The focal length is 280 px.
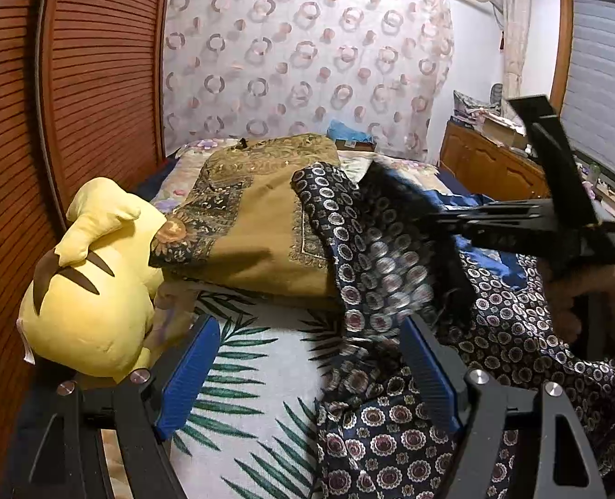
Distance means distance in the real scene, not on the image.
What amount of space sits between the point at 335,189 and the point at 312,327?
0.471 ft

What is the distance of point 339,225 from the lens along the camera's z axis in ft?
0.815

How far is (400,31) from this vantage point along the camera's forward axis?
162.2 centimetres

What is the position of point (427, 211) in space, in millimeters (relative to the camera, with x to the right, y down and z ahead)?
(102, -32, 228)

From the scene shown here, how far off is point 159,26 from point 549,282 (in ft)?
4.585

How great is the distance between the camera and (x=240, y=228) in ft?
0.822

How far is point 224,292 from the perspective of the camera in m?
0.245

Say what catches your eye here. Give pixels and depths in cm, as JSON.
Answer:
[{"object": "yellow plush toy", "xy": [90, 287], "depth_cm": 33.7}, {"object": "bed", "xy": [266, 352], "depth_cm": 20.4}, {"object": "folded brown cloth", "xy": [261, 223], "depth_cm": 25.8}]

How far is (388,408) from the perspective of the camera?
169 millimetres

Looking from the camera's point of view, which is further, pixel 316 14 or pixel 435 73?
pixel 435 73

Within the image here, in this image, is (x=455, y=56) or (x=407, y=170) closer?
(x=407, y=170)

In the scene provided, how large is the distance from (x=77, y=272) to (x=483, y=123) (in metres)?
2.361

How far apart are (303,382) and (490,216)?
190 mm

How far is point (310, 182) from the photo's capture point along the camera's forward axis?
0.292 metres

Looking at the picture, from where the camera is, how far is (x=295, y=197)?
29.0 centimetres

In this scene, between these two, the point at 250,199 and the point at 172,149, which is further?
the point at 172,149

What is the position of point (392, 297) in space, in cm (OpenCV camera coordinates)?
(6.6, 3.8, 21.4)

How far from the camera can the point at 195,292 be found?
241 mm
